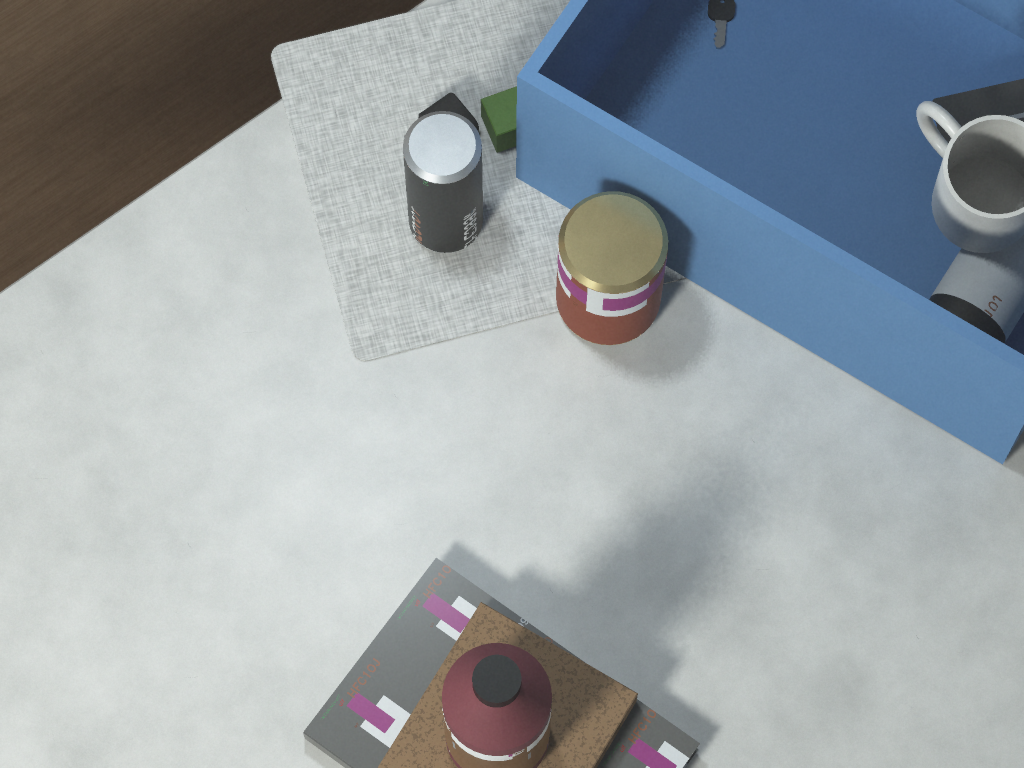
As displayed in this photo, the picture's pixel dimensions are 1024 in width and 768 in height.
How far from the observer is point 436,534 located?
79.86 inches

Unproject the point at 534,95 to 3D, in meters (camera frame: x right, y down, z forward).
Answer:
(0.015, -0.192, 1.964)

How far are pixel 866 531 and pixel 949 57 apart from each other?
0.364m

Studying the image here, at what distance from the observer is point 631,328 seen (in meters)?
2.044

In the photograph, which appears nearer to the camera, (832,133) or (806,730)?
(806,730)

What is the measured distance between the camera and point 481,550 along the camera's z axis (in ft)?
6.643

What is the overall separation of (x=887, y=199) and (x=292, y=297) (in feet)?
1.409

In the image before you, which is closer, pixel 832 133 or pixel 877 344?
pixel 877 344

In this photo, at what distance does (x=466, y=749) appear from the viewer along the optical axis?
1.849m

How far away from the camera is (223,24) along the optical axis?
284.4 cm

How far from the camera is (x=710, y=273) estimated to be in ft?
6.740

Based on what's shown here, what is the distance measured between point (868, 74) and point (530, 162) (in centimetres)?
26.3

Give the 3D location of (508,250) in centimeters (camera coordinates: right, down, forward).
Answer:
(-0.2, -9.5, 209.5)

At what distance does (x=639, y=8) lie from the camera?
212.8cm

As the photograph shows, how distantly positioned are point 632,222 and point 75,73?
0.902 metres

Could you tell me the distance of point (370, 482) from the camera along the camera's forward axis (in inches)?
80.34
